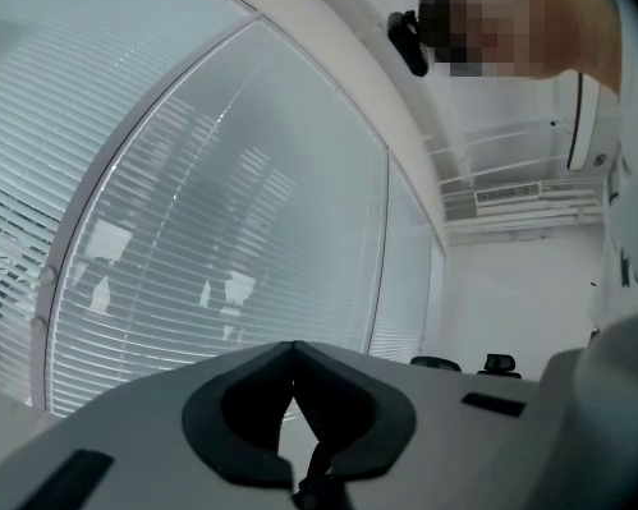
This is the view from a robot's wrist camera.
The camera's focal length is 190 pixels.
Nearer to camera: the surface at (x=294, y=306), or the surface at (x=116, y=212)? The surface at (x=116, y=212).
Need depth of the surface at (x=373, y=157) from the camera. Around 104.9 centimeters.
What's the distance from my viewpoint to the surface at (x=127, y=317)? Around 26.2 centimeters.
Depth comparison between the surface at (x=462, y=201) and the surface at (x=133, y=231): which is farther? The surface at (x=462, y=201).
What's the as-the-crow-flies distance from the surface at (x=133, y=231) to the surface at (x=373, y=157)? Around 115.6 centimeters.
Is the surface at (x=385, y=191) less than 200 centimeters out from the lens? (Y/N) Y.
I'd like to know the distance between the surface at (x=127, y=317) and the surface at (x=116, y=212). Around 21.3 centimeters.
